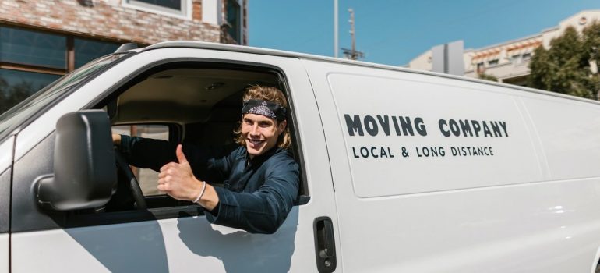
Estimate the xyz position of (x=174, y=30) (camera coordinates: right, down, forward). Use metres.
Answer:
(-2.60, -2.19, 9.06)

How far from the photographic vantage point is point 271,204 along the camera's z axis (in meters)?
1.54

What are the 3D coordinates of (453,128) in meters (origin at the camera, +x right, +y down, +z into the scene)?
(0.88, -0.05, 2.50)

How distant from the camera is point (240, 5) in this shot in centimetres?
1153

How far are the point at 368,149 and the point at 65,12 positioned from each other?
7.68m

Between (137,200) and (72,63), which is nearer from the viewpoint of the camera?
(137,200)

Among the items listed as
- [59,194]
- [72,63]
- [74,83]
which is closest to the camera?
[59,194]

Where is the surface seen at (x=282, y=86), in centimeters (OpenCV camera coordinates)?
(-8, -23, 202)

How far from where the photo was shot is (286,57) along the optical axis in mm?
2080

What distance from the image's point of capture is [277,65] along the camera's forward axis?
200 centimetres

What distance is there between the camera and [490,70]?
34.0m

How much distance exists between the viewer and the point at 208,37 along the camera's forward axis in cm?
948

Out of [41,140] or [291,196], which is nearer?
[41,140]

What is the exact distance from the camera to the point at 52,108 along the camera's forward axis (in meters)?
1.42

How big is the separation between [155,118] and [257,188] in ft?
5.63

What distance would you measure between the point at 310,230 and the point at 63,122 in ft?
3.39

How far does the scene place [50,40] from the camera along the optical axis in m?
7.87

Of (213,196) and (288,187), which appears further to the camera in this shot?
(288,187)

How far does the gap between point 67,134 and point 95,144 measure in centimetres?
8

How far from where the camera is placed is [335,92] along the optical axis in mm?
2111

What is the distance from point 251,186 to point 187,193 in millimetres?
576

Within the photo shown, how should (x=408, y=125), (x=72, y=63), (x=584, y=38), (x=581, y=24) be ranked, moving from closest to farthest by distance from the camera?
(x=408, y=125)
(x=72, y=63)
(x=584, y=38)
(x=581, y=24)

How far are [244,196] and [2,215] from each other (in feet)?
2.35
